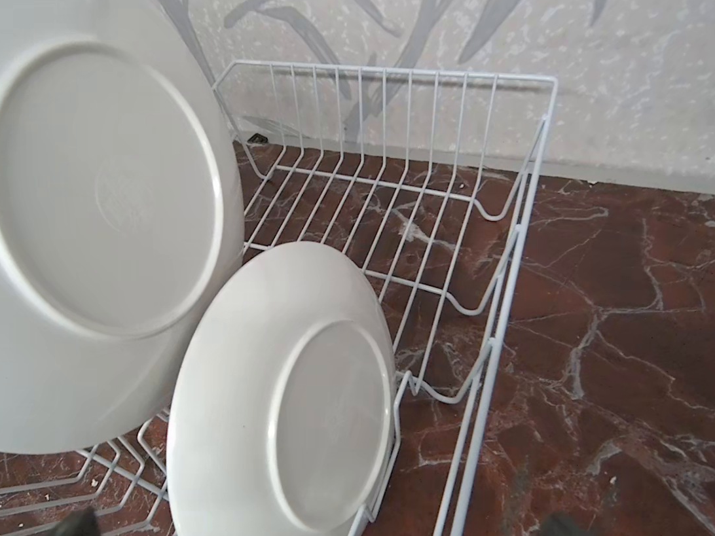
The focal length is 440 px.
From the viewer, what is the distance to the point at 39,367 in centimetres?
14.9

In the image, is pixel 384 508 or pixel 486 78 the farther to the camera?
pixel 486 78

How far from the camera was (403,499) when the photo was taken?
0.325m

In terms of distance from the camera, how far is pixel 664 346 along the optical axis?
37.5 centimetres

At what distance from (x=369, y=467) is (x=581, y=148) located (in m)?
0.406

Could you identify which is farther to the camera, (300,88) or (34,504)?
(300,88)

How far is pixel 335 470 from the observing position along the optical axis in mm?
246

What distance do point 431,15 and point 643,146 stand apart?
252mm

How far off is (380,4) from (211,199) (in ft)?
1.141

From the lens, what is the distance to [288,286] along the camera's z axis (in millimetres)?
229

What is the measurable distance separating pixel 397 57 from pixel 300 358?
0.384m

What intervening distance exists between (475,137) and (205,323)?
0.423m

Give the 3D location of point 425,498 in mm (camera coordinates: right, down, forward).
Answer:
(47, 157, 324)

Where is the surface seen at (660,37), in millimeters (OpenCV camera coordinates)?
(257, -185, 417)

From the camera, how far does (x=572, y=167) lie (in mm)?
496

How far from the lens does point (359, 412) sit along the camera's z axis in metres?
0.266

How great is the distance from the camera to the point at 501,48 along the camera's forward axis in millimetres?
459

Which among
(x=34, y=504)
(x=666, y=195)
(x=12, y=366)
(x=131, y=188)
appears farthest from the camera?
(x=666, y=195)

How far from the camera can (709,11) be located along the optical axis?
1.294ft

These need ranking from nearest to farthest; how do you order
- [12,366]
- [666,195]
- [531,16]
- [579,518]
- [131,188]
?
[12,366], [131,188], [579,518], [531,16], [666,195]

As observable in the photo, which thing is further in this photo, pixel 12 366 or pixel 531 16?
pixel 531 16

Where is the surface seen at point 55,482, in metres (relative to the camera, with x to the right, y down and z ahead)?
(-0.261, 0.173, 0.350)

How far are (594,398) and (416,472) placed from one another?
0.146 meters
